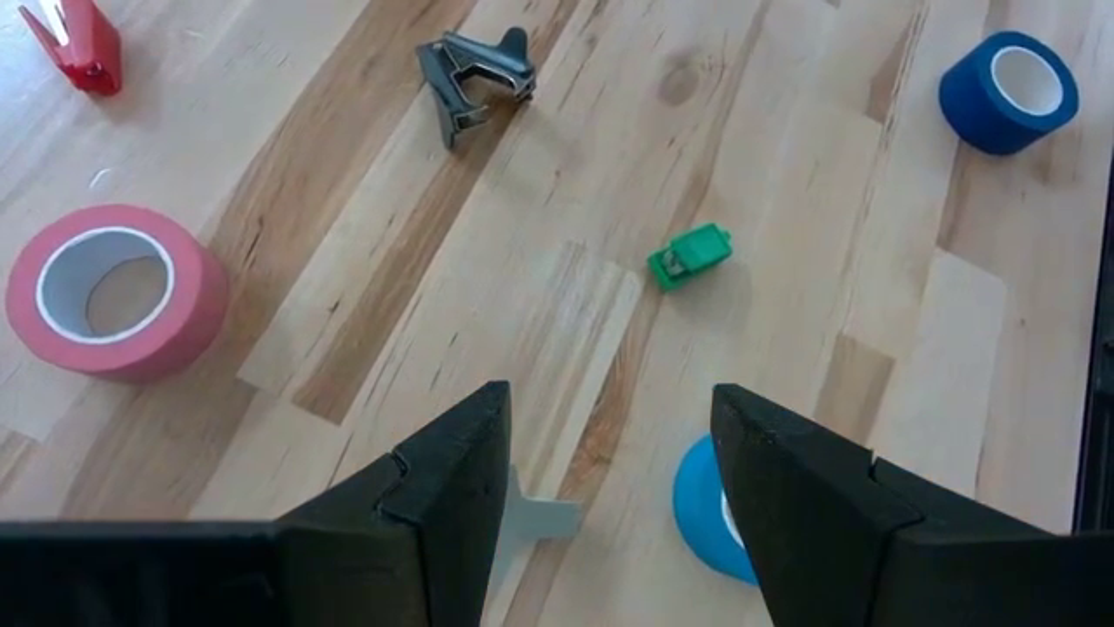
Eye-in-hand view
the blue tape roll @ (1006, 87) est. width ... 6.5 centimetres
the dark staple remover @ (455, 60) range from camera ... 25.3 centimetres
viewer distance to the pink tape roll @ (110, 234) ... 20.1 centimetres
viewer distance to the blue tape roll @ (1006, 87) ... 30.4 centimetres
